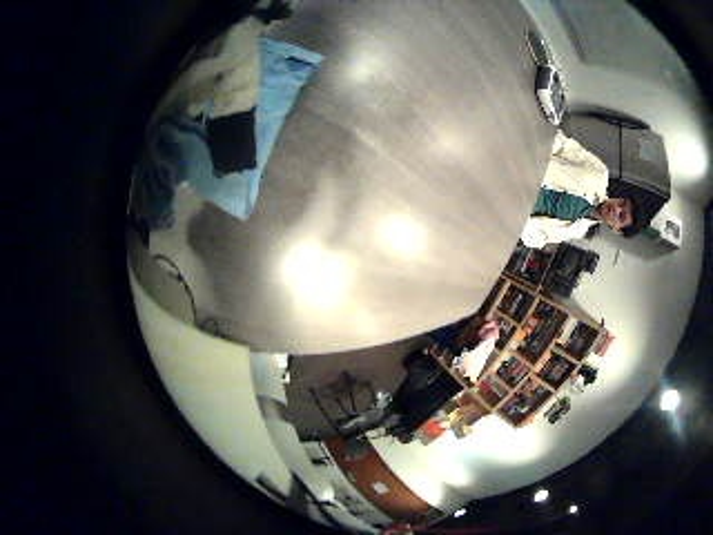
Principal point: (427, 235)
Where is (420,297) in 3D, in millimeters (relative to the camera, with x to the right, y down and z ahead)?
(-14, 117, 305)

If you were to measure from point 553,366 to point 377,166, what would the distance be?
2.232 metres

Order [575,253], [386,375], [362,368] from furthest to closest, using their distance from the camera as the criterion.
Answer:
[386,375] → [575,253] → [362,368]

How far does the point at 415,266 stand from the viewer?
0.269m

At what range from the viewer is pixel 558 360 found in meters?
1.178

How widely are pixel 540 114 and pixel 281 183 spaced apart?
64.3 centimetres

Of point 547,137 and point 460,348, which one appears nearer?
point 547,137

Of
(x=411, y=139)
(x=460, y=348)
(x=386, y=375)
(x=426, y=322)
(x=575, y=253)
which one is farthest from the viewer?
(x=386, y=375)

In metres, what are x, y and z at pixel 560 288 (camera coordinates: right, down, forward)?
(1.371, 0.548, 1.392)

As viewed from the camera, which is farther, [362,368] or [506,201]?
[362,368]

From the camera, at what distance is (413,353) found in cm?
184.2

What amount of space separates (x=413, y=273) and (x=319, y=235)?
0.156 metres

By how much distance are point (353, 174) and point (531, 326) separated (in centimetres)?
199.3

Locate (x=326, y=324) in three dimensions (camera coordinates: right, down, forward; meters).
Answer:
(-0.146, 0.128, 0.201)

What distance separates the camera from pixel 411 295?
288mm

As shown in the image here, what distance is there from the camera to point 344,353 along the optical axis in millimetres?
1188

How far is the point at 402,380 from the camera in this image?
6.490 ft

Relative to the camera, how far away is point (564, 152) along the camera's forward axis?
2.039ft

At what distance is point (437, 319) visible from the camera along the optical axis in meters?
0.374

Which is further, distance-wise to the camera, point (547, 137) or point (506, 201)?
point (547, 137)

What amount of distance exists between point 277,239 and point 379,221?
12.0 centimetres

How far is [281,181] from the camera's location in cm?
12.4

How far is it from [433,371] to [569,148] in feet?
7.602
